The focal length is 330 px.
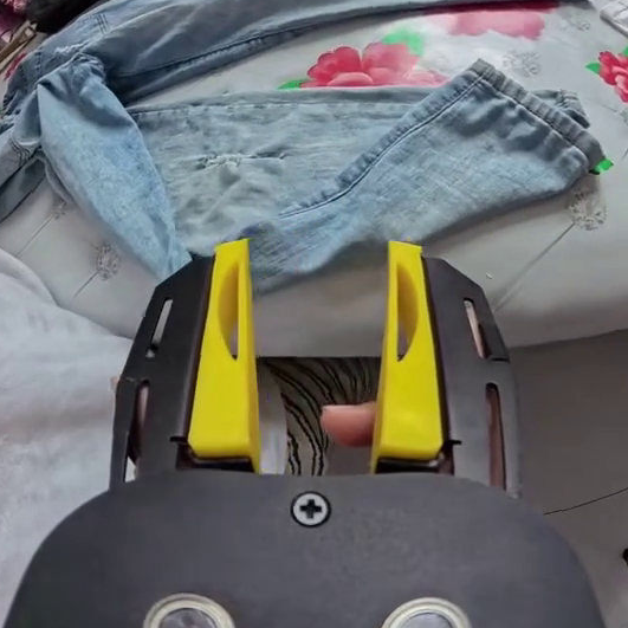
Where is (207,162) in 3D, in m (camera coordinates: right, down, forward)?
(-0.096, -0.133, 0.265)

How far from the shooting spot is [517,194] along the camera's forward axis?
7.70 inches

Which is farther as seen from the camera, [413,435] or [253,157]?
[253,157]

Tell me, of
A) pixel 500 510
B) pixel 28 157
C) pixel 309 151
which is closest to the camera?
pixel 500 510

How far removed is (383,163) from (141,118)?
278 mm

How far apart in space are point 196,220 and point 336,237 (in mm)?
123

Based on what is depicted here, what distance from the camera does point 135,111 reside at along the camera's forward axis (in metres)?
0.29

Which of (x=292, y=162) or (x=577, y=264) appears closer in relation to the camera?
(x=577, y=264)

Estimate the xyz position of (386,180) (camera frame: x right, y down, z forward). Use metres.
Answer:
(0.051, -0.091, 0.215)

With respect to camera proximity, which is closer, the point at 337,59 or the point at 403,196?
the point at 403,196

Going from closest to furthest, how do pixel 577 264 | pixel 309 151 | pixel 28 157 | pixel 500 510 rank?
pixel 500 510, pixel 577 264, pixel 309 151, pixel 28 157

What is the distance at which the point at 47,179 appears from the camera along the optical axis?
0.32 m

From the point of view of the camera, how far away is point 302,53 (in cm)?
26.4

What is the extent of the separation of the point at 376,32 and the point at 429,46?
0.188 feet

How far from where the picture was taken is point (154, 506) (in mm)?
50

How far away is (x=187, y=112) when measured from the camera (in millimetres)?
279

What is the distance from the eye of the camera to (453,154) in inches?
8.16

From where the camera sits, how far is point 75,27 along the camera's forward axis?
0.32 meters

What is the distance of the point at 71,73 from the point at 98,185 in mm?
188

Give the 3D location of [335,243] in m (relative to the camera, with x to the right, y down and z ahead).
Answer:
(0.014, -0.047, 0.217)

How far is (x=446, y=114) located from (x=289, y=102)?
13.9 cm

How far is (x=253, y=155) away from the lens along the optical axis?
0.831ft

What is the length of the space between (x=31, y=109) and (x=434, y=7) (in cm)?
49.5
